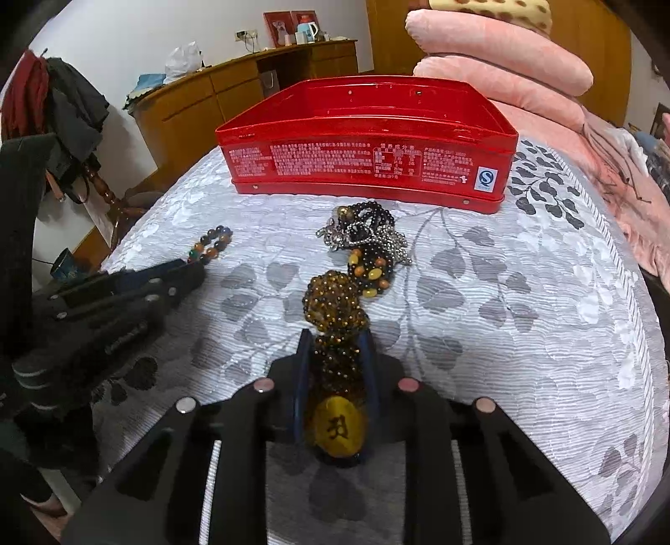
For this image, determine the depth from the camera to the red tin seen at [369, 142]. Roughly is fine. 160 mm
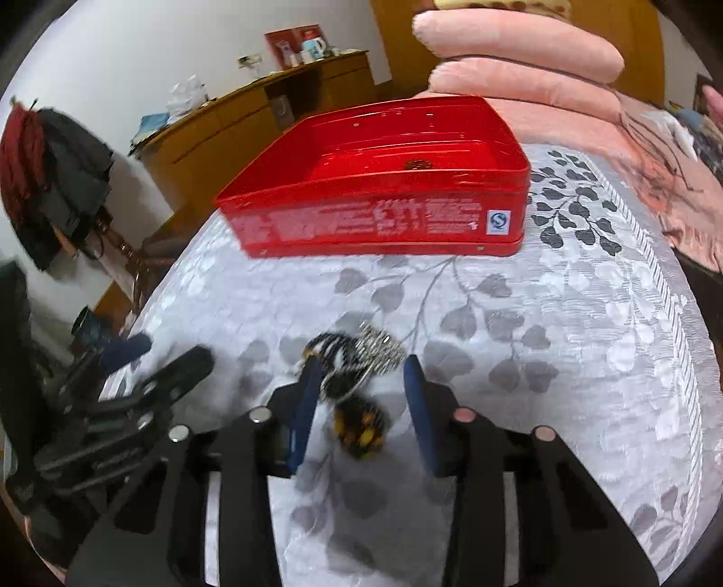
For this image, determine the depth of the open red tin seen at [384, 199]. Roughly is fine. 169 mm
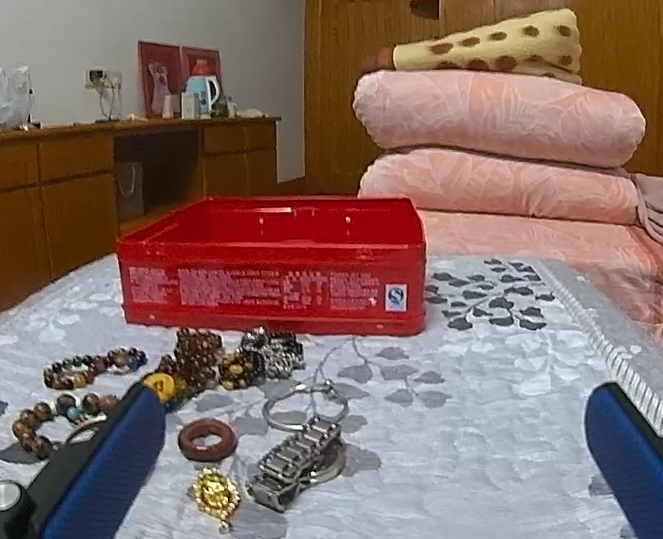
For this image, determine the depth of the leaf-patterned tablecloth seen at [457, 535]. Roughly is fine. 183 mm
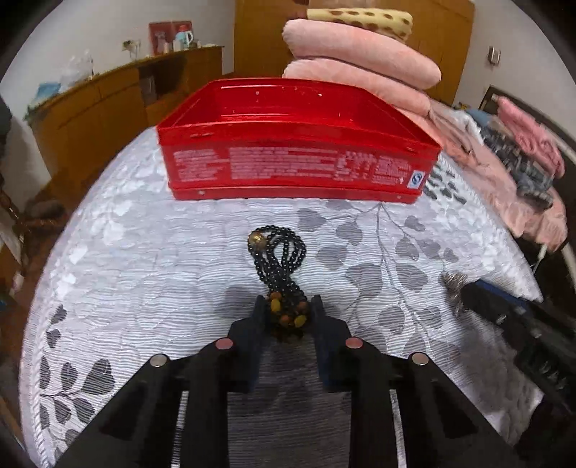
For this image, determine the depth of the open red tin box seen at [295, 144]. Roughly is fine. 146 mm
